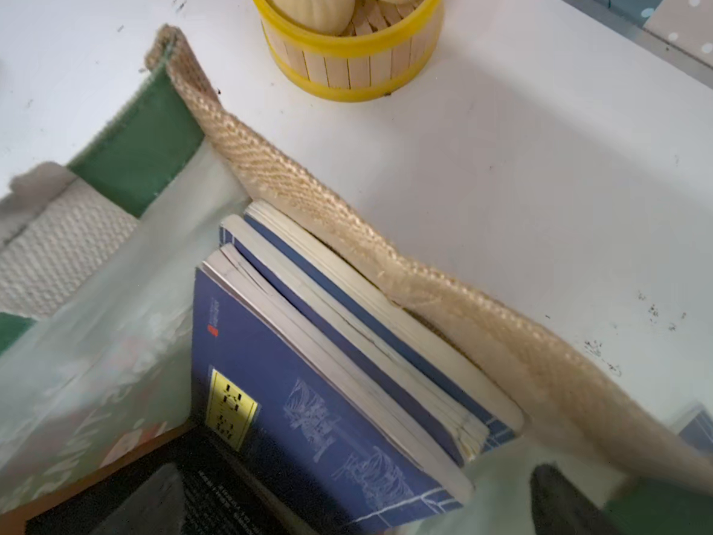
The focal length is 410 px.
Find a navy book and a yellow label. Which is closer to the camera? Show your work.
Navy book: pixel (322, 456), depth ~ 20.3 cm
Yellow label: pixel (229, 403), depth ~ 23.8 cm
Comparison: 20.3 < 23.8
Closer: navy book
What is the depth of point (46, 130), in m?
0.370
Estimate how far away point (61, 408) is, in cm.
17.3
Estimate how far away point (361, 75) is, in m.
0.334
